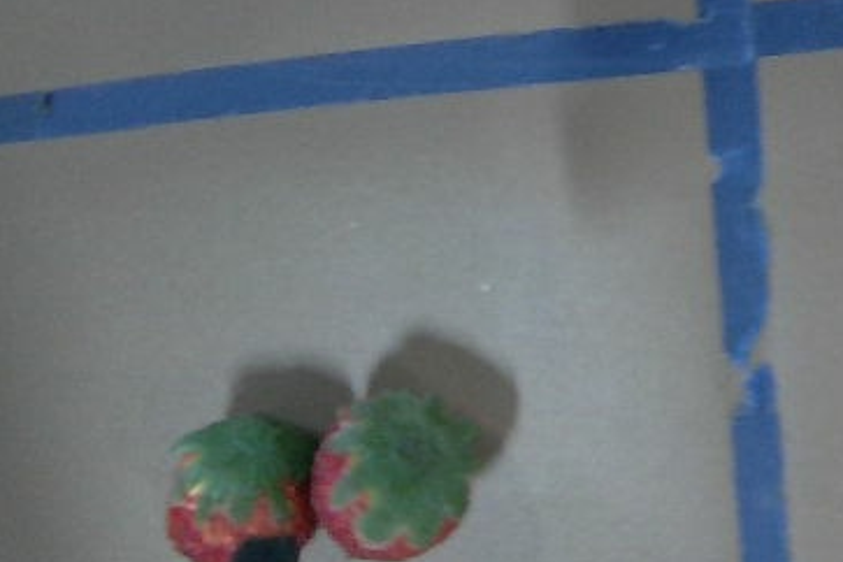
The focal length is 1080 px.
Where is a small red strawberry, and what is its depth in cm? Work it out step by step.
Pixel: (393, 465)
Edge pixels: (381, 558), (402, 392)
Apparent size = √((402 − 381)² + (558 − 392)²) = 167 px
Real size ≈ 3.1 cm
Distance = focal length × real size ÷ apparent size = 1080 × 3.1 ÷ 167 = 20.0 cm
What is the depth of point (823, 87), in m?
0.191
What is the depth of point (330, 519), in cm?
20.0
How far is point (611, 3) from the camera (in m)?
0.194
